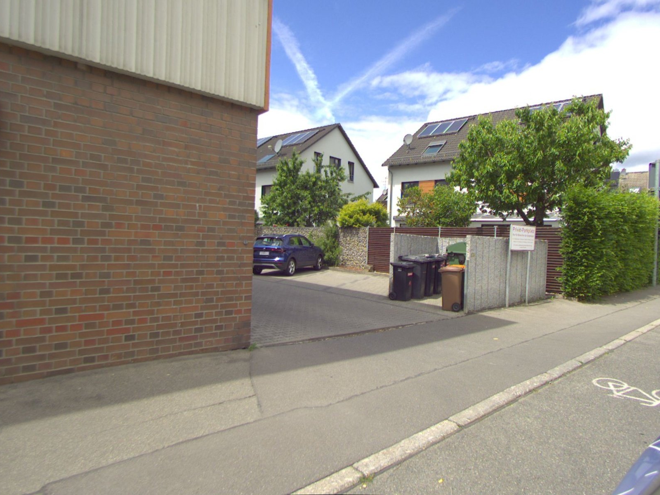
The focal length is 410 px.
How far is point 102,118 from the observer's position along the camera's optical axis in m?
4.20

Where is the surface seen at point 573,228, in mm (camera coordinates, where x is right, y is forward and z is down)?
(6579, 10976, -492)

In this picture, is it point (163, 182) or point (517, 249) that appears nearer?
point (163, 182)

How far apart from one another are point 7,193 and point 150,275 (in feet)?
4.79

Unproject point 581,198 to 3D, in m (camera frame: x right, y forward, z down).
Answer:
(6.57, 10.64, -1.24)

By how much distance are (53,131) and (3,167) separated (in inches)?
20.6

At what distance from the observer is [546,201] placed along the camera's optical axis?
516 inches

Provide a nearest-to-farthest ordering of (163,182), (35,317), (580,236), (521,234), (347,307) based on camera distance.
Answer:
(35,317), (163,182), (347,307), (521,234), (580,236)

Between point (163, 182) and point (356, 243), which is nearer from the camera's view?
point (163, 182)

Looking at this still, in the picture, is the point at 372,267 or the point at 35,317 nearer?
the point at 35,317

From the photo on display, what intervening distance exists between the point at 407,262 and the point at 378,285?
2973mm

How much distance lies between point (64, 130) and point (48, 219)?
2.77 ft

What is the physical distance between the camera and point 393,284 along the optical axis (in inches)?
407

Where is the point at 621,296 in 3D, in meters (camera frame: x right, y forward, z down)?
(8.35, 11.66, 1.36)

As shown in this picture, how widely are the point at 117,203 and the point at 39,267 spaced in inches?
35.7

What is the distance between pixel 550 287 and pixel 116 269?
1144 cm

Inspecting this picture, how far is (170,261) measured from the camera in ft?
15.4

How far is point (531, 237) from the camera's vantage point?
9995 millimetres

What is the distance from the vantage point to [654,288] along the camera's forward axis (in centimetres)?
1416

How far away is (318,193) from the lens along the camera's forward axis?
24970 mm

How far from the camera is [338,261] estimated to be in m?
18.7

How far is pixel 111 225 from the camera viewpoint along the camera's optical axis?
427 cm

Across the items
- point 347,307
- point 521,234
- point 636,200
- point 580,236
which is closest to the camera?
point 347,307
